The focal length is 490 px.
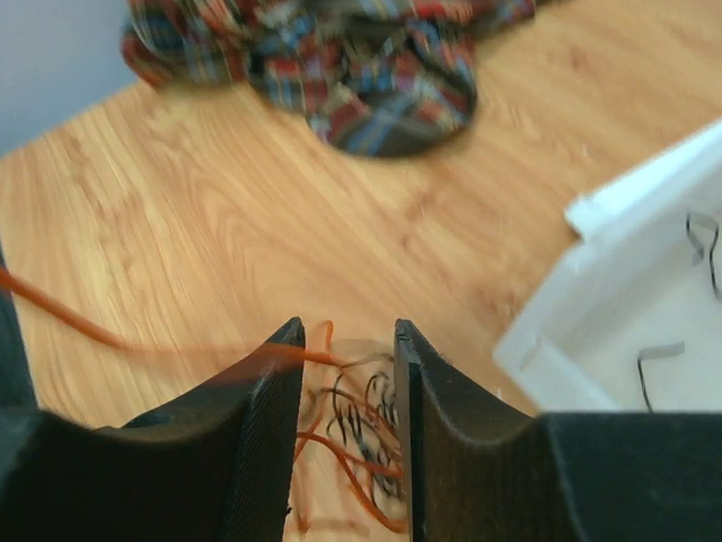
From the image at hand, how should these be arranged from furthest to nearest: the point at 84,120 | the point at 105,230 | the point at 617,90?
1. the point at 84,120
2. the point at 105,230
3. the point at 617,90

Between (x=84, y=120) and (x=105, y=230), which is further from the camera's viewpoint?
(x=84, y=120)

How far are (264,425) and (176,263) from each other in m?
0.293

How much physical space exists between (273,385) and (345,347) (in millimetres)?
199

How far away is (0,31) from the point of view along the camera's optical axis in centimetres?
44.1

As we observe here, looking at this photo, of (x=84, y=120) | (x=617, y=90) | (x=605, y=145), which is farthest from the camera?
(x=84, y=120)

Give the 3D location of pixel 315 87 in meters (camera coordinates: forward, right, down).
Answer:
(0.381, -0.036, -0.144)

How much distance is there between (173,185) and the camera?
1.305 feet

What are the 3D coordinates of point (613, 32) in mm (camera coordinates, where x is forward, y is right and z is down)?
(386, 205, -194)

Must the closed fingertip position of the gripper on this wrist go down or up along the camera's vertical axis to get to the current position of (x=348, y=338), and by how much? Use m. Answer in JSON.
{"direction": "down", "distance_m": 0.022}

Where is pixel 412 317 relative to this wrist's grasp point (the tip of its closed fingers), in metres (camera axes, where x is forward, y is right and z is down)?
(0.144, 0.034, 0.010)

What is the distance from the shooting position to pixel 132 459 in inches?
1.77

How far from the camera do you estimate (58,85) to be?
49.3 cm

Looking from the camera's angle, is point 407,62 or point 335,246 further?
point 407,62

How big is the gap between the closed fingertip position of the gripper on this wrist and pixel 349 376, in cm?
14.0

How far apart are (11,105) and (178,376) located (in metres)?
0.375

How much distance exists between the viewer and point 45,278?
0.375m

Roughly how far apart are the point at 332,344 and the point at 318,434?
5.3 cm

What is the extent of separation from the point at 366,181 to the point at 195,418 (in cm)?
29.8

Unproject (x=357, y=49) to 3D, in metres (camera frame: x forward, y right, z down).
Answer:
(0.373, -0.003, -0.171)

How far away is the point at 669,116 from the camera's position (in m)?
0.331

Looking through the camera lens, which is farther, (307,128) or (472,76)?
(307,128)

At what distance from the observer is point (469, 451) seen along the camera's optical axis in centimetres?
4.3

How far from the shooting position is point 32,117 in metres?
0.502

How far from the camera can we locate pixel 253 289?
1.078 ft

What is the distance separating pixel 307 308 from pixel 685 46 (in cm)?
34.6

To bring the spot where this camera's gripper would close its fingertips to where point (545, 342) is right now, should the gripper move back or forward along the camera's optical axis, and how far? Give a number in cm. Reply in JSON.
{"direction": "forward", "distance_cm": 7.4}
